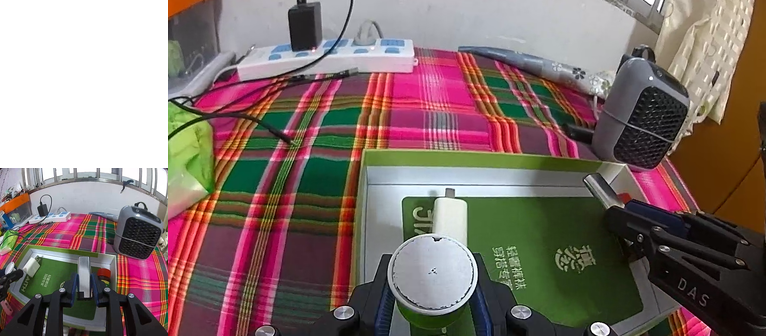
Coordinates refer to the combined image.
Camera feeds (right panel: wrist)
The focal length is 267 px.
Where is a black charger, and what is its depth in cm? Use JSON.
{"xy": [305, 26], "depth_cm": 27.0}
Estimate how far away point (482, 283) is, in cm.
9.5
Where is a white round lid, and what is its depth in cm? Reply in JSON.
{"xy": [431, 275], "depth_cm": 9.6}
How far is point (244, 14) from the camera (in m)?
0.35
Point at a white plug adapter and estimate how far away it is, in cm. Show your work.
Pixel: (451, 216)
Opposite edges: (433, 217), (467, 217)
Size in pixels = 467 - 433 = 34 px
Real size ≈ 2.0 cm
Distance = focal length * real size / size in pixels = 267 * 2.0 / 34 = 15.7 cm
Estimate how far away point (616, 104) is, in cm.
21.2
